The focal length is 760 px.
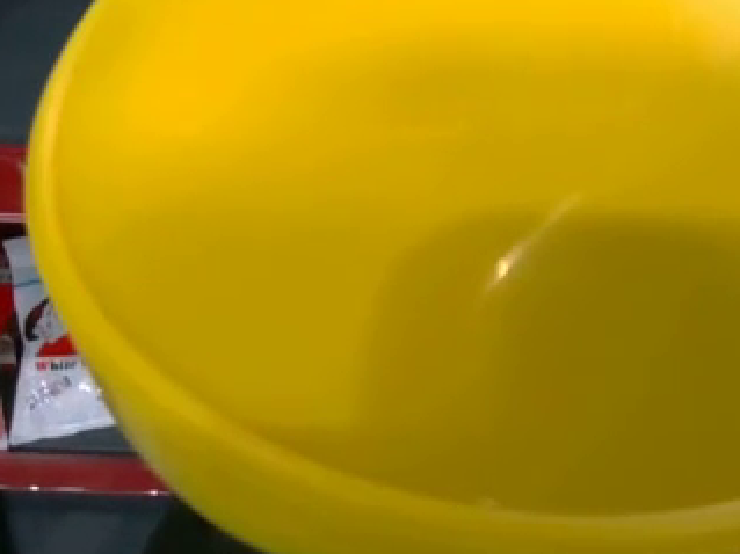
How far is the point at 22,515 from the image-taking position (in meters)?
1.064

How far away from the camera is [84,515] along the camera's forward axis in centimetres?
106.2

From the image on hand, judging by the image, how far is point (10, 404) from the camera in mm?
730

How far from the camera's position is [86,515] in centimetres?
106.2

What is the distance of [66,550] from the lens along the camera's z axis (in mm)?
1038

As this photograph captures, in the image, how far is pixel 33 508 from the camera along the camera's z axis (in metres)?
1.070
